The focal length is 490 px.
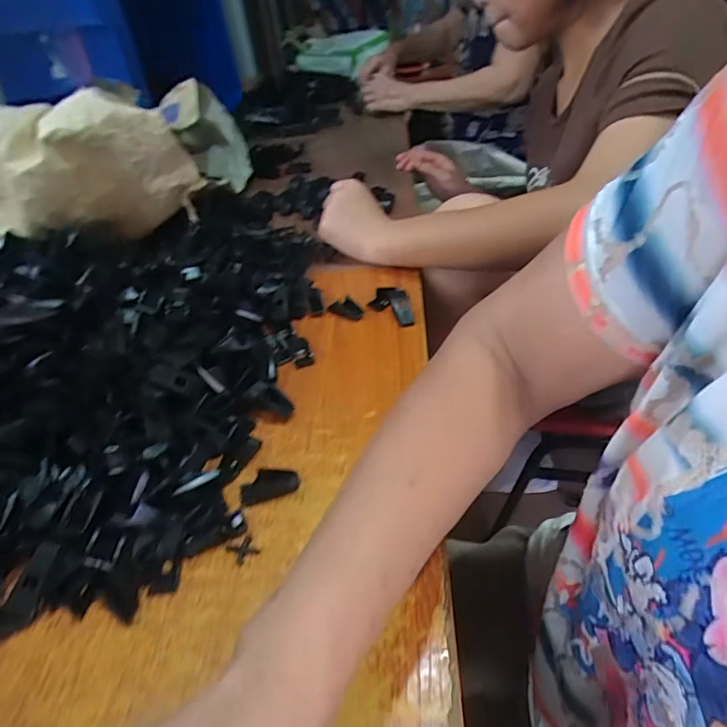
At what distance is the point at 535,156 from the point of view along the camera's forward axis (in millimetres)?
748

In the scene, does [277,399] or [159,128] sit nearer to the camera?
[277,399]

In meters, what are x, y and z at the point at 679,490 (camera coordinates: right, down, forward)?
(0.120, 0.048, 0.188)

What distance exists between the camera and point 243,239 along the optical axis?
1.989ft

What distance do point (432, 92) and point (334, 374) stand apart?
99.8 cm

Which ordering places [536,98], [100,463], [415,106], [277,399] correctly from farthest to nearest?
[415,106], [536,98], [277,399], [100,463]

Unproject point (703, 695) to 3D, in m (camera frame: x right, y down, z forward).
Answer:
(0.125, 0.122, 0.181)

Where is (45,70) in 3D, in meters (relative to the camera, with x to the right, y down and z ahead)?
(-0.697, -0.643, 1.080)

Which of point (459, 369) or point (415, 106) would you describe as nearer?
point (459, 369)

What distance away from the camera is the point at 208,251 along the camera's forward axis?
0.597m

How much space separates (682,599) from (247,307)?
1.380 ft

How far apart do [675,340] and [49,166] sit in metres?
0.664

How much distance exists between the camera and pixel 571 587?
0.942 feet

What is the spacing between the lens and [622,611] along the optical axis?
0.750 feet

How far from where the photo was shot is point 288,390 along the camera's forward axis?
0.427 metres

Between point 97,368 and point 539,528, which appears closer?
point 97,368

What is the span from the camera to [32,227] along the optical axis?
2.053 ft

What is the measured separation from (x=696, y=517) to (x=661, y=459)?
0.083ft

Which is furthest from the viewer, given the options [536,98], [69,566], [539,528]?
[536,98]

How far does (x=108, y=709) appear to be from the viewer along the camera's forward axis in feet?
0.828

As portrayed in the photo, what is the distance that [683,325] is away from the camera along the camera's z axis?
207mm

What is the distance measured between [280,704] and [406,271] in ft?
1.507

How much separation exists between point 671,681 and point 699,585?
4.8cm
